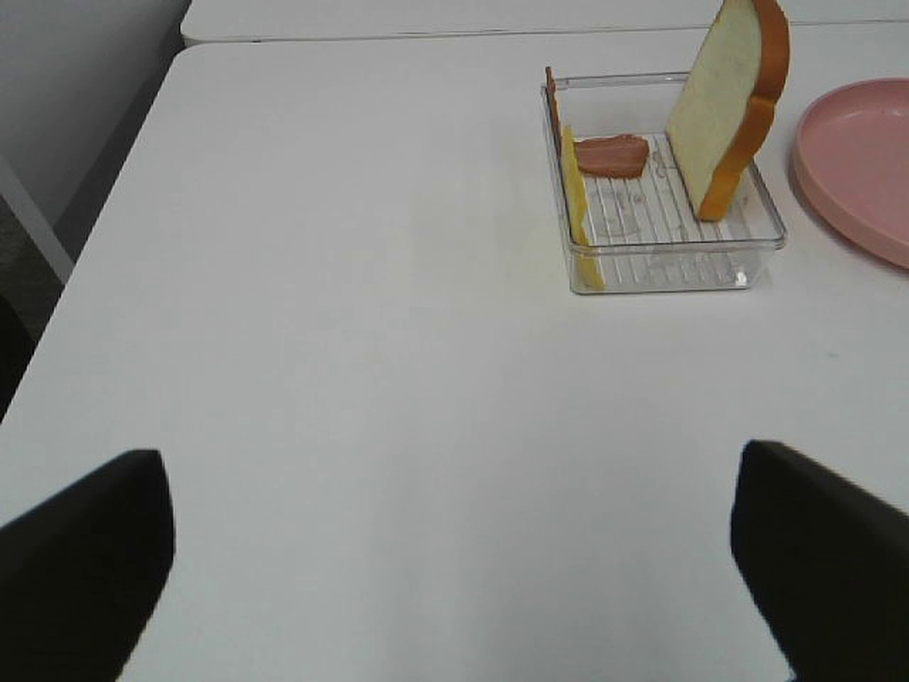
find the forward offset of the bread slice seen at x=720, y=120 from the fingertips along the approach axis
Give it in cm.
Close to 38.7 centimetres.
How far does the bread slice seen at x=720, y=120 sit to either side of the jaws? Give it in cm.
Probably 18.7 centimetres right.
